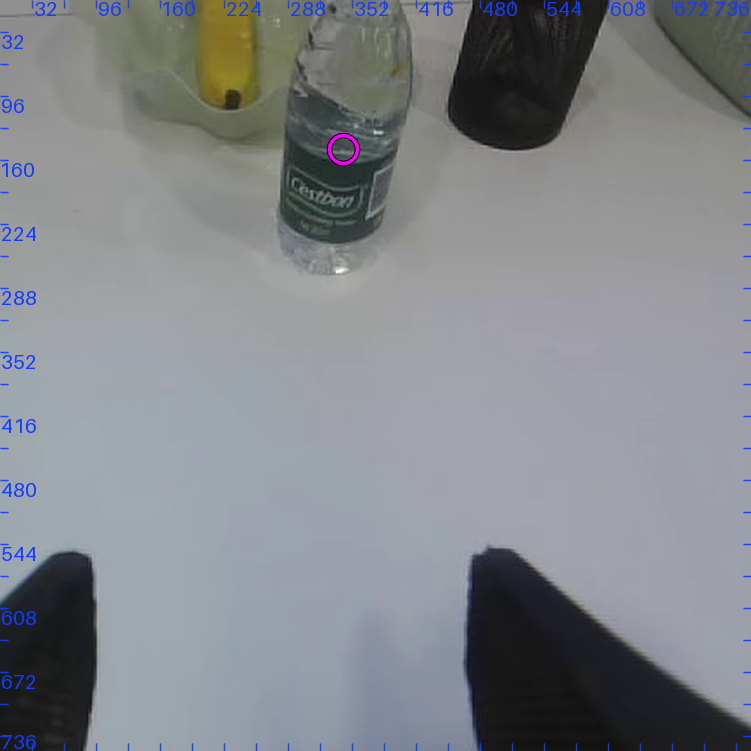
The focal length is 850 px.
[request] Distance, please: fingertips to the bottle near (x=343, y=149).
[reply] 13.1 in.
